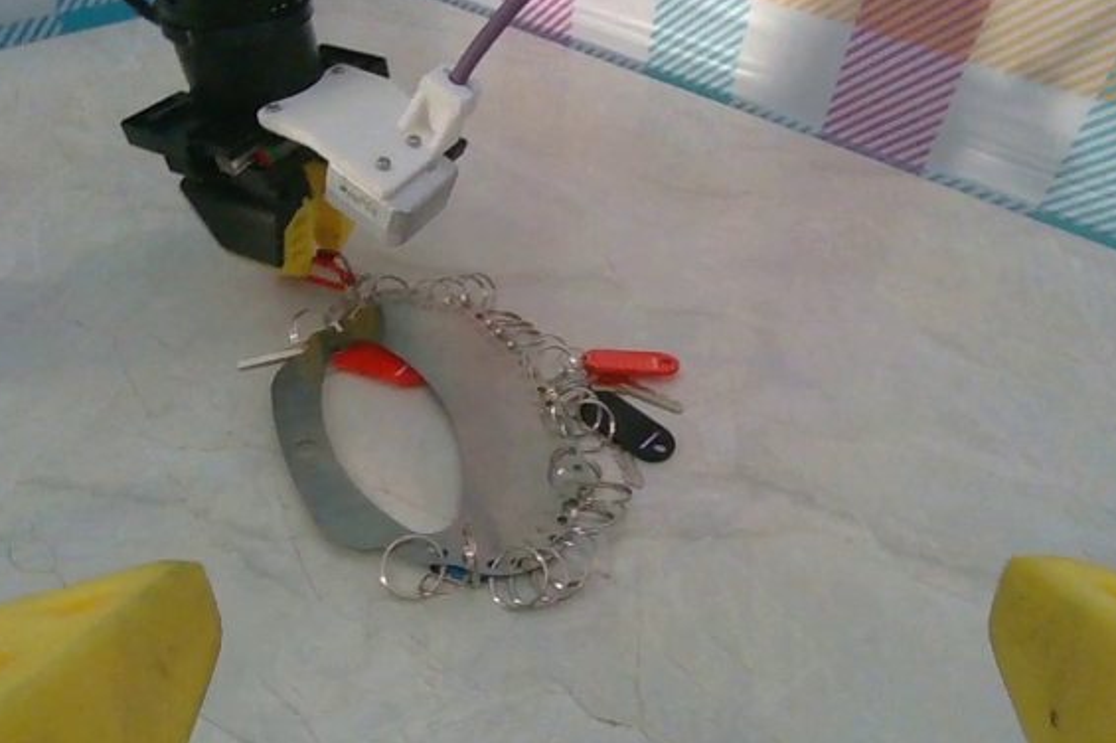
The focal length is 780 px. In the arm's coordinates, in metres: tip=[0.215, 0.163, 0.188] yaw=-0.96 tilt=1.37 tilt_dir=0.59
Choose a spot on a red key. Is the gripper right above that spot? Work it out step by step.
Red key: at (629, 364)
Where the gripper would land: below the picture
Offset right in the picture ≈ 0.033 m
Offset up in the picture ≈ 0.227 m
Picture right, in the arm's axes = (cos(yaw), sin(yaw)) = (cos(-0.96), sin(-0.96)) = (0.574, -0.819)
Picture up, in the arm's axes = (-sin(yaw), cos(yaw)) = (0.819, 0.574)
Move = offset right × picture right + offset up × picture up = 0.033 × (0.574, -0.819) + 0.227 × (0.819, 0.574) = (0.205, 0.103) m
New position = tip + move = (0.215, 0.163) + (0.205, 0.103) = (0.420, 0.266) m
Length of the move = √(0.205² + 0.103²) = 0.229 m
Lined up (within 0.02 m)? 0.229 ≥ 0.02, so no
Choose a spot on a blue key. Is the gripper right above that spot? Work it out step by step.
Blue key: at (455, 572)
Where the gripper would land: below the picture
Offset right in the picture ≈ -0.035 m
Offset up in the picture ≈ 0.117 m
Picture right, in the arm's axes = (cos(yaw), sin(yaw)) = (cos(-0.96), sin(-0.96)) = (0.574, -0.819)
Picture up, in the arm's axes = (-sin(yaw), cos(yaw)) = (0.819, 0.574)
Move = offset right × picture right + offset up × picture up = -0.035 × (0.574, -0.819) + 0.117 × (0.819, 0.574) = (0.076, 0.096) m
New position = tip + move = (0.215, 0.163) + (0.076, 0.096) = (0.291, 0.259) m
Length of the move = √(0.076² + 0.096²) = 0.122 m
Lined up (within 0.02 m)? 0.122 ≥ 0.02, so no
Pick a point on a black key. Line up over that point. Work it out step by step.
Black key: at (640, 421)
Where the gripper would land: below the picture
Offset right in the picture ≈ 0.039 m
Offset up in the picture ≈ 0.196 m
Picture right, in the arm's axes = (cos(yaw), sin(yaw)) = (cos(-0.96), sin(-0.96)) = (0.574, -0.819)
Picture up, in the arm's axes = (-sin(yaw), cos(yaw)) = (0.819, 0.574)
Move = offset right × picture right + offset up × picture up = 0.039 × (0.574, -0.819) + 0.196 × (0.819, 0.574) = (0.183, 0.081) m
New position = tip + move = (0.215, 0.163) + (0.183, 0.081) = (0.398, 0.244) m
Length of the move = √(0.183² + 0.081²) = 0.200 m
Already lined up (within 0.02 m)? 0.200 ≥ 0.02, so no
